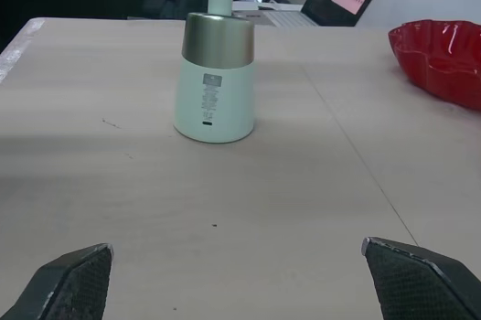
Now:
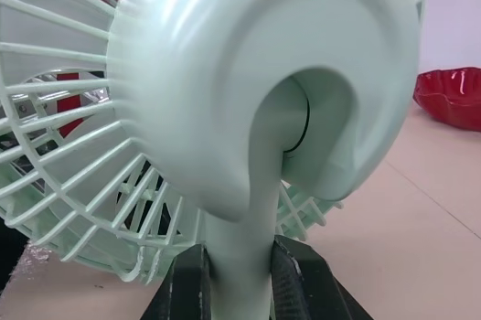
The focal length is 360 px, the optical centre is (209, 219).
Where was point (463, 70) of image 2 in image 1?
[456, 24]
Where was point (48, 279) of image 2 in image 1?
out of view
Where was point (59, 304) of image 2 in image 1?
out of view
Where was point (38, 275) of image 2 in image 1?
out of view
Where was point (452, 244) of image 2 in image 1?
hidden
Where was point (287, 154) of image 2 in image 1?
out of view
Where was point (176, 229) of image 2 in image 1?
out of view
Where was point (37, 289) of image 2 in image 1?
out of view
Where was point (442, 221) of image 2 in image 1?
[382, 217]
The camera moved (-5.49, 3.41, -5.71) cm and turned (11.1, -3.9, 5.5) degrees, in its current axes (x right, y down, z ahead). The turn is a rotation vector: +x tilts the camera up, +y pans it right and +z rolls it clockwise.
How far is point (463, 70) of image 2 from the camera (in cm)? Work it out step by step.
In image 1: (456, 24)
Lens distortion: small
Without the rotation = (456, 24) rotated by (-11.1, 3.9, -5.5) degrees = (454, 78)
Shift in x = 454 - 463 = -9 px, too small to triangulate
Estimated depth: about 58.1 cm
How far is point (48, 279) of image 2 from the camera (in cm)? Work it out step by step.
In image 1: out of view, so can't triangulate
Estimated depth: about 28.1 cm
